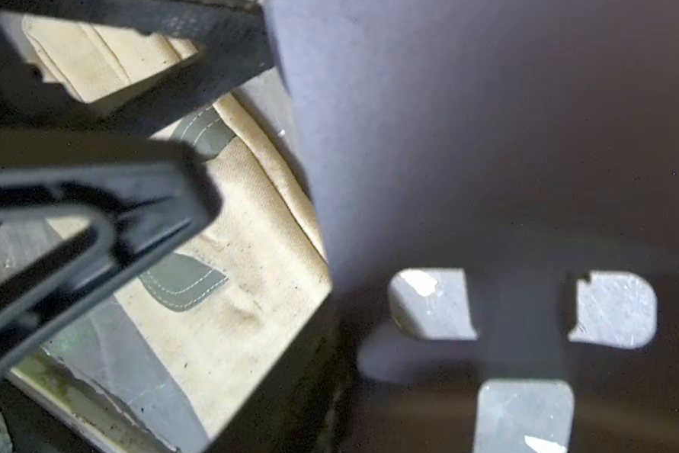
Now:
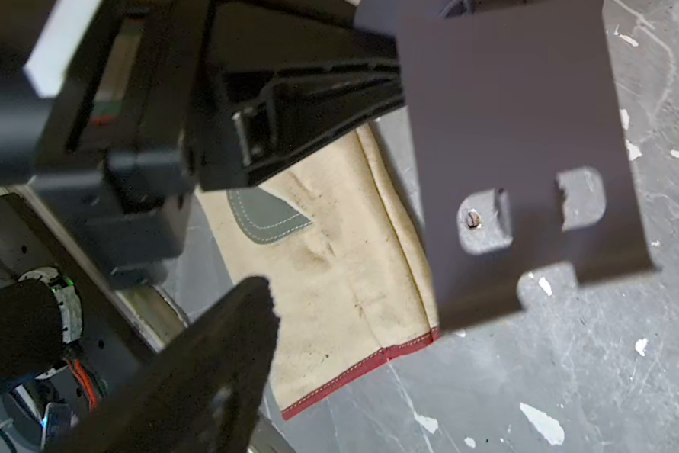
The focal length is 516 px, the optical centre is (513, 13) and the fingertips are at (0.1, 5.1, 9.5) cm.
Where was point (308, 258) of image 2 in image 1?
[236, 318]
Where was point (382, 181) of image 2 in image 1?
[297, 204]
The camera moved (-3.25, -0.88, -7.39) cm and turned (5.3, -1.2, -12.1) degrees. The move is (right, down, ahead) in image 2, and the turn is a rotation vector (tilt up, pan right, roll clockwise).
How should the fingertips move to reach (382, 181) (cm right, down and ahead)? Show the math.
In image 1: (297, 204)
Lens distortion: small
Without the rotation = (297, 204) rotated by (-5.3, 1.2, 12.1) degrees = (261, 207)
Disparity in x = 261 − 382 = -121 px
Pixels from centre = 261 − 513 = -252 px
Depth = (focal length × move right − pixels from centre × move ahead) / disparity = (516 × (-3.25) − (-252) × (-7.39)) / (-121) = (-1677 − 1862.28) / (-121) = -3539.28 / (-121) = 29.3 cm
Right of the camera ≈ -7.5 cm
Down from the camera ≈ 8.9 cm
From the fingertips = (right, down, depth) − fingertips = (-7.5, 8.9, 29.3) − (0.1, 5.1, 9.5) = (-7.6, 3.8, 19.8) cm
If I closed now, would that point be between the fingertips? no
